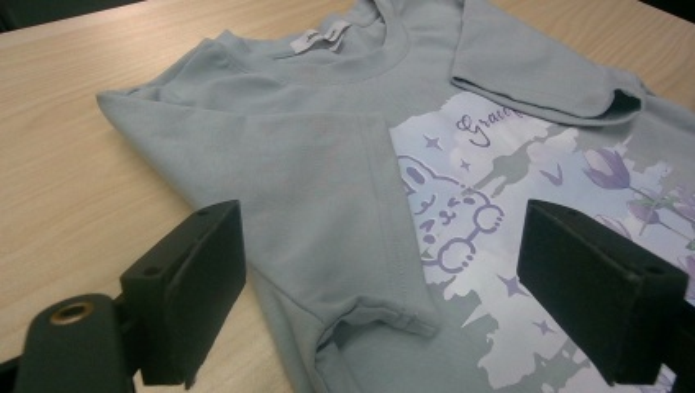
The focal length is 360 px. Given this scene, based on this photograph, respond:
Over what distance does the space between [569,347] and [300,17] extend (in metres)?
0.306

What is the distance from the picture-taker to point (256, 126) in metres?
0.211

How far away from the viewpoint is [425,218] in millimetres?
190

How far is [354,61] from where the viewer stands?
260mm

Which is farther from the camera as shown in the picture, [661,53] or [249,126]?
[661,53]

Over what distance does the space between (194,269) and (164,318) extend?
0.036 ft

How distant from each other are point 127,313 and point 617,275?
9.1cm

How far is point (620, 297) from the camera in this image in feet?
0.215

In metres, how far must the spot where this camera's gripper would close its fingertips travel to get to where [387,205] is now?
0.080

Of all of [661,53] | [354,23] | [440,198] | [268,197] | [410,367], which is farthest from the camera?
[661,53]

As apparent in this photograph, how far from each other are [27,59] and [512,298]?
1.105ft

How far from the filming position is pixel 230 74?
241 millimetres

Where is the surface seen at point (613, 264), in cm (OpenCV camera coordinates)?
(5.1, 1.3, 6.7)

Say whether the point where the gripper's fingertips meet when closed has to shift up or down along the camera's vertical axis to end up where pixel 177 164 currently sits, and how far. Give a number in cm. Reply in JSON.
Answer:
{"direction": "up", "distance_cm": 2.2}

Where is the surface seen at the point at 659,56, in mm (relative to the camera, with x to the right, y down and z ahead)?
(296, -131, 332)

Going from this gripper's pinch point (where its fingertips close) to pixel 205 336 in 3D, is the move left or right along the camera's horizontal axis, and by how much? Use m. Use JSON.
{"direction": "left", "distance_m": 0.041}

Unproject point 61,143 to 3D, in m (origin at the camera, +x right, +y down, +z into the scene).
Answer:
(-0.162, -0.030, 0.200)

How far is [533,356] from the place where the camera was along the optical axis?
0.498 feet

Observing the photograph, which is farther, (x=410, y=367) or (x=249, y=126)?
(x=249, y=126)

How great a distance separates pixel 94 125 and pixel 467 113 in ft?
0.785

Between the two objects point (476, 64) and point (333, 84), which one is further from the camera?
point (476, 64)

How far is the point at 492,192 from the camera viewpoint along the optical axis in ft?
0.667

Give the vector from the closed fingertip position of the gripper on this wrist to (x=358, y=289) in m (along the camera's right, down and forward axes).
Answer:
(-0.005, 0.035, 0.046)

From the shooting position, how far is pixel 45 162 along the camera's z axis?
0.191 metres

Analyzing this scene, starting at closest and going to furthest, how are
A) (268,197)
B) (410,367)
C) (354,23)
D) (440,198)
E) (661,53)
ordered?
(410,367)
(268,197)
(440,198)
(354,23)
(661,53)

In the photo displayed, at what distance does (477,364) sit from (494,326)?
0.019m

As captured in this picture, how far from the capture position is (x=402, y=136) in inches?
9.00
